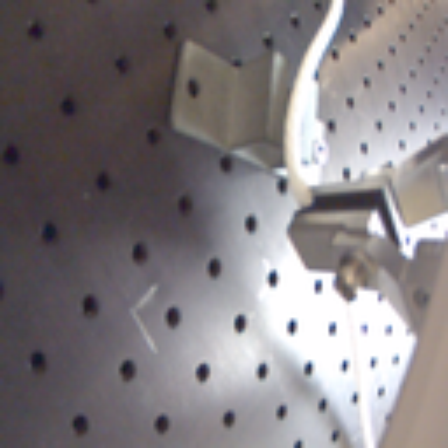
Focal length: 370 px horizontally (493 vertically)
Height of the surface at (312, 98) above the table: 2.8 cm
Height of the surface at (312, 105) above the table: 2.8 cm
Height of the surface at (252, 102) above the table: 1.8 cm
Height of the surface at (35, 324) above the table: 0.0 cm
